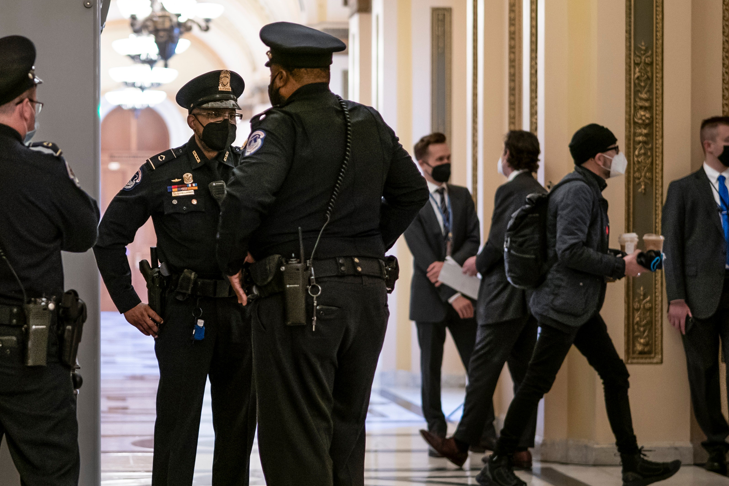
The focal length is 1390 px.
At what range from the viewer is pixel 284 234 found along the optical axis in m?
3.85

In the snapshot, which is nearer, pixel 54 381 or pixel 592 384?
pixel 54 381

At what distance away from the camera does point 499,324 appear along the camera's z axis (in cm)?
645

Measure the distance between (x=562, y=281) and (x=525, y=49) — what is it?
2055 millimetres

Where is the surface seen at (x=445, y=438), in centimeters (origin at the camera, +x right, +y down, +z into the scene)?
(39, 94, 669)

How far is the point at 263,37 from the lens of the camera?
3.92m

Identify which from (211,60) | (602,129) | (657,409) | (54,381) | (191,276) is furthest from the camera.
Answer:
(211,60)

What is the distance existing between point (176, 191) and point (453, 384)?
7021mm

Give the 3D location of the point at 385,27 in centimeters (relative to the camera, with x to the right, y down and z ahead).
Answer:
(17, -180, 1171)

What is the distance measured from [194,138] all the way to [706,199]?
306cm

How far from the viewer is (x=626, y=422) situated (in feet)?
19.9

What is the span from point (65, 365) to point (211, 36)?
2262 centimetres

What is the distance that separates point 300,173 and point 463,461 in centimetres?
303

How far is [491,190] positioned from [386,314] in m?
4.43

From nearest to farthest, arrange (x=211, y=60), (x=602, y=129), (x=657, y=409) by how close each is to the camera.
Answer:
1. (x=602, y=129)
2. (x=657, y=409)
3. (x=211, y=60)

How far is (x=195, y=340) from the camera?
14.7ft

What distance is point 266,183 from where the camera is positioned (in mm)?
3746

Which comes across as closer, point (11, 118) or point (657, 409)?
point (11, 118)

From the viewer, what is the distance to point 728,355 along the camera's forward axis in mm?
6683

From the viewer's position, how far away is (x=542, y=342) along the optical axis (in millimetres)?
5927

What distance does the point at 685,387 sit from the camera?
7.04 meters

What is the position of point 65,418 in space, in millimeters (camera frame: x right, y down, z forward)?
(-778, 458, 3561)

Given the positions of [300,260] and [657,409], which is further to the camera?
[657,409]
